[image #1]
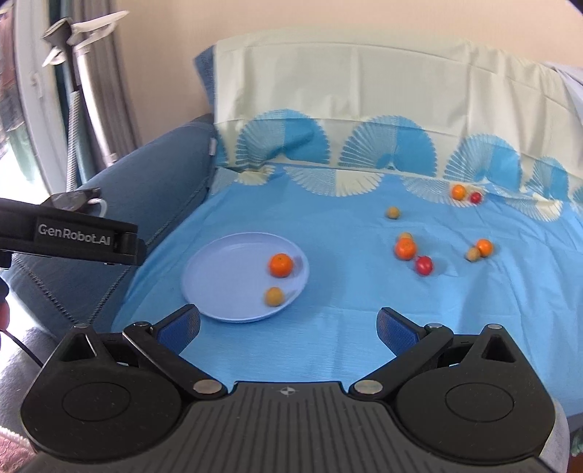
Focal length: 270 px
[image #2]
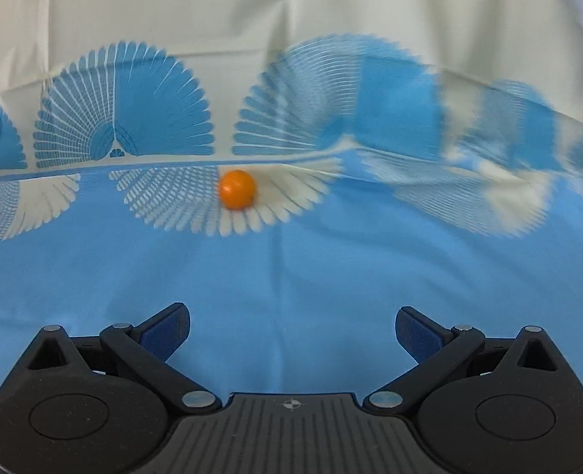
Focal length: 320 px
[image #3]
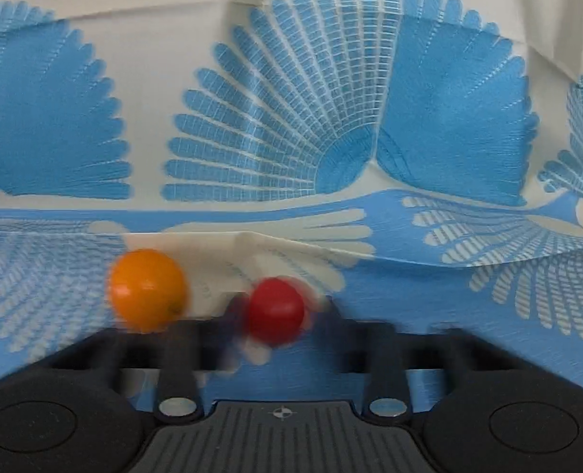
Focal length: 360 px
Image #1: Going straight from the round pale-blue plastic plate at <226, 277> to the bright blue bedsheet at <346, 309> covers 19.3 cm.
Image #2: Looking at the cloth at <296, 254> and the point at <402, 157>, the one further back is the point at <402, 157>.
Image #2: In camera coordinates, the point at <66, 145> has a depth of 33.3 cm.
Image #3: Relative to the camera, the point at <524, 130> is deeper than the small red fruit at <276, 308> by 6.3 cm.
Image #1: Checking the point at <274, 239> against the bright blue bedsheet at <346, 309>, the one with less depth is the bright blue bedsheet at <346, 309>.
